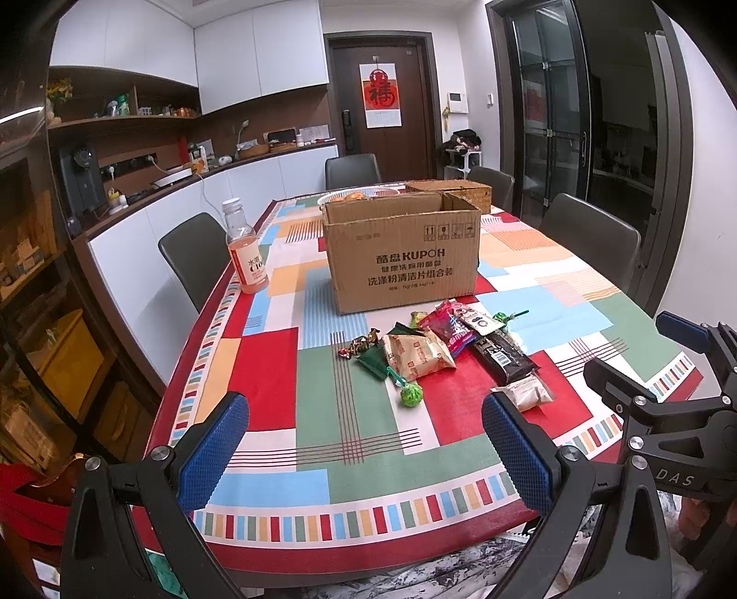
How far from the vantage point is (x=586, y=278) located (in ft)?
1.550

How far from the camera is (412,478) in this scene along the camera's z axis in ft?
0.765

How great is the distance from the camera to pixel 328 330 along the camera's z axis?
430mm

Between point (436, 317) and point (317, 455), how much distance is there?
231mm

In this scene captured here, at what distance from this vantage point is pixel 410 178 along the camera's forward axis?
2.553 metres

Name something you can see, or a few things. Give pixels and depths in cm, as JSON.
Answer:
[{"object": "tan bag", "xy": [417, 355], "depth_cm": 32.7}, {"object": "red packet", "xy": [449, 325], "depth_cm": 35.9}, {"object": "small white-brown pack", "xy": [525, 396], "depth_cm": 26.0}, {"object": "open cardboard box", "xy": [400, 257], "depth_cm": 40.4}, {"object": "colourful tablecloth", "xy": [349, 452], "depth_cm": 26.5}, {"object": "green lollipop", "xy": [409, 395], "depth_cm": 29.3}]

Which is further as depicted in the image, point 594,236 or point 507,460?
point 594,236

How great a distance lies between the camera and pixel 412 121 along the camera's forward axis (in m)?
2.218

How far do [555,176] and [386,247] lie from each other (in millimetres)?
1799

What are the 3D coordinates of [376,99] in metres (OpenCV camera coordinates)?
(0.104, -1.966, 2.059)

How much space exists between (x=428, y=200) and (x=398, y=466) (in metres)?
0.449

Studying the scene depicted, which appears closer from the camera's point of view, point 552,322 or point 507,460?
point 507,460

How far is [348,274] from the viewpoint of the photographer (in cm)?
41.0

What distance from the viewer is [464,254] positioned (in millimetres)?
410

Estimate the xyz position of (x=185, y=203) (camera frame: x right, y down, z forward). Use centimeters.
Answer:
(-98.4, -60.4, 124.4)

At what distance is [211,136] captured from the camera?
184.5 cm

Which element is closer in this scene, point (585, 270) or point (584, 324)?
point (584, 324)

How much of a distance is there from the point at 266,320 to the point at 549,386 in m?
0.446
